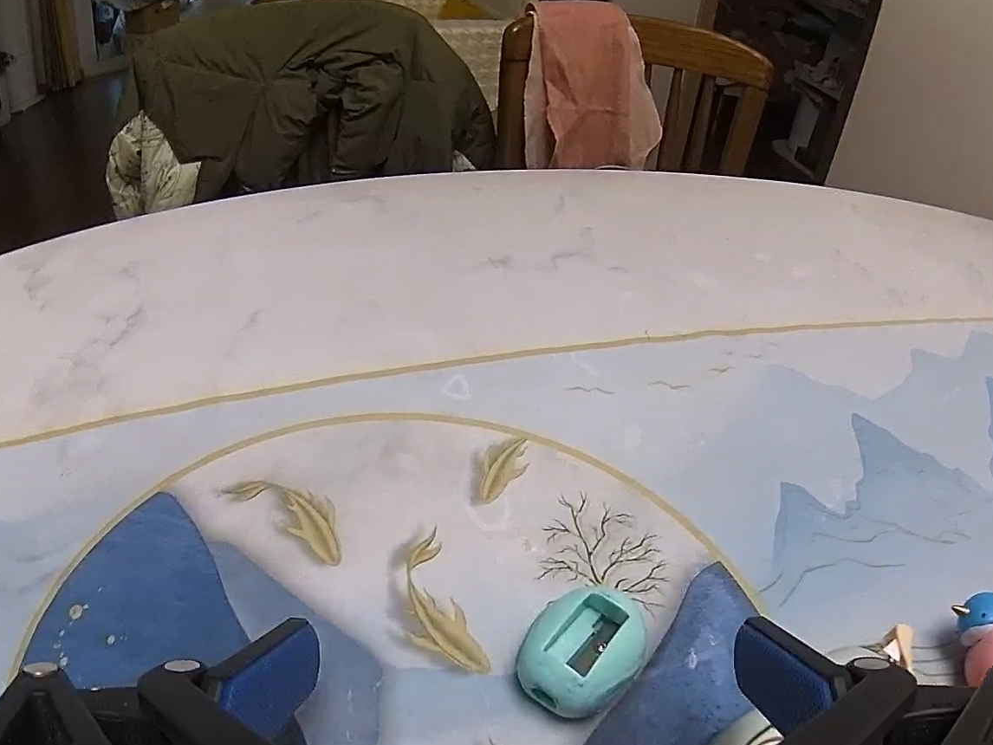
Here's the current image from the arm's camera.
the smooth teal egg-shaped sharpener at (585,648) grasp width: 0.04 m.
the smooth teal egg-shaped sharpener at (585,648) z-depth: 0.16 m.
